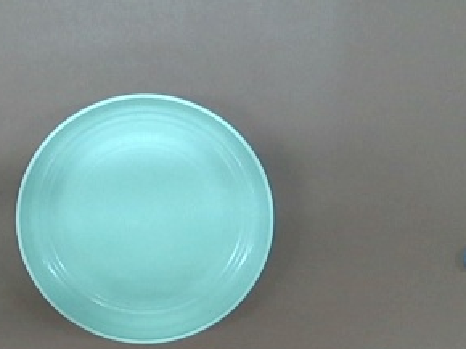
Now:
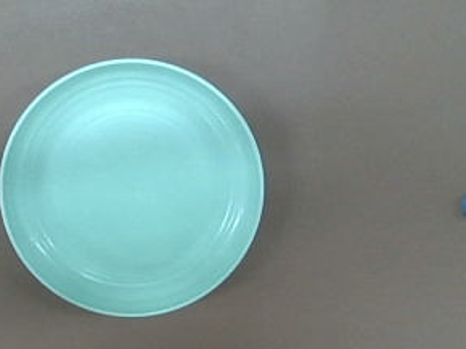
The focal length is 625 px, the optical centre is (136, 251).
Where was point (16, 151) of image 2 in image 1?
[36, 175]
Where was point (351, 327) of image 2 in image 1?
out of view
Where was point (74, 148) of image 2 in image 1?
[92, 175]
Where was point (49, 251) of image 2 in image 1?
[59, 273]
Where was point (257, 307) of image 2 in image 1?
[258, 343]
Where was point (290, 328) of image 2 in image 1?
out of view
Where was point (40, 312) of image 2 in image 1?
[46, 332]
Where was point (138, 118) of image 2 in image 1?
[157, 150]
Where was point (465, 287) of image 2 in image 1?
[462, 337]
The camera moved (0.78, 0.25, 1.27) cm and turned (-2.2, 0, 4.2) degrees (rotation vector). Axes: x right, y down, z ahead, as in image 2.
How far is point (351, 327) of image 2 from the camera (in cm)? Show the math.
Match in image 1: out of view, so can't triangulate
Depth ≈ 53.6 cm
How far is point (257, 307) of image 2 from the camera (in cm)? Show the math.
Match in image 1: (258, 343)
Lens distortion: small
Without the rotation = (258, 343) rotated by (2.2, 0, -4.2) degrees = (263, 310)
Shift in x = 263 − 257 = 6 px, too small to triangulate
Depth ≈ 52.9 cm
